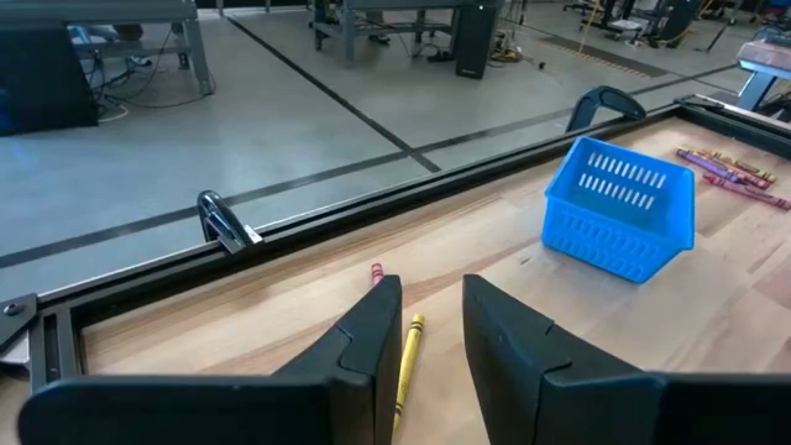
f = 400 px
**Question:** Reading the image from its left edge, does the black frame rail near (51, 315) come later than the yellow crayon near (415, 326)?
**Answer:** no

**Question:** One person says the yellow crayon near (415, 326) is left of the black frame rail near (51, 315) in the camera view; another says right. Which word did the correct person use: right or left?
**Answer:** right

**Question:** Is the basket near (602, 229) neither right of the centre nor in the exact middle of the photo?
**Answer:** no

